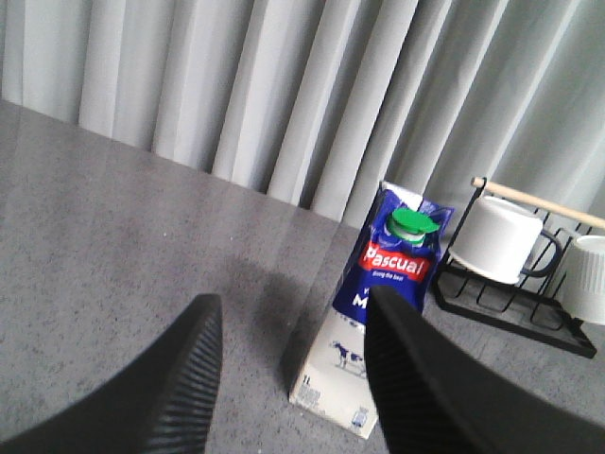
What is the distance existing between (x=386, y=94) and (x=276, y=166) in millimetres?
224

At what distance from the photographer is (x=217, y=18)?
76.0 centimetres

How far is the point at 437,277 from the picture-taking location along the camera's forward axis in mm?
711

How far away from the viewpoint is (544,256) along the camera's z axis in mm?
635

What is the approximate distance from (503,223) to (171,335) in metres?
0.56

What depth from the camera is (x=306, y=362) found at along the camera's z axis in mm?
387

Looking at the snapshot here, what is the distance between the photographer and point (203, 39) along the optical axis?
0.76 metres

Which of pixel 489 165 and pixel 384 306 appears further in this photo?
pixel 489 165

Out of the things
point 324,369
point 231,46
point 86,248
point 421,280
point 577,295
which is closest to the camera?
point 421,280

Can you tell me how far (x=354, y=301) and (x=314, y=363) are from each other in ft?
0.24

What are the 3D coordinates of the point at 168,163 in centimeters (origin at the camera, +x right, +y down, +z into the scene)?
(-23.6, -7.5, 81.7)

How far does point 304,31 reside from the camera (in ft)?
2.46

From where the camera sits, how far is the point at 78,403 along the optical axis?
0.07 meters

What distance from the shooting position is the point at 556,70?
708 millimetres

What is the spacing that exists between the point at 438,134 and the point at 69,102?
0.66 m

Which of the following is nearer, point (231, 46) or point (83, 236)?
point (83, 236)

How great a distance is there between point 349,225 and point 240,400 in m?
0.46

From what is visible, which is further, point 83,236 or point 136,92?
point 136,92

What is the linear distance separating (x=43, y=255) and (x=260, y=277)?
238mm

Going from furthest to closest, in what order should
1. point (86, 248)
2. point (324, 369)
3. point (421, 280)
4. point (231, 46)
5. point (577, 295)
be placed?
1. point (231, 46)
2. point (577, 295)
3. point (86, 248)
4. point (324, 369)
5. point (421, 280)

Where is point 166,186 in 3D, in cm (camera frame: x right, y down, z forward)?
(-21.3, -3.0, 72.7)

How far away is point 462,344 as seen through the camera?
0.58 meters

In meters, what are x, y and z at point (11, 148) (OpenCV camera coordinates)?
(-0.426, -0.083, 0.684)
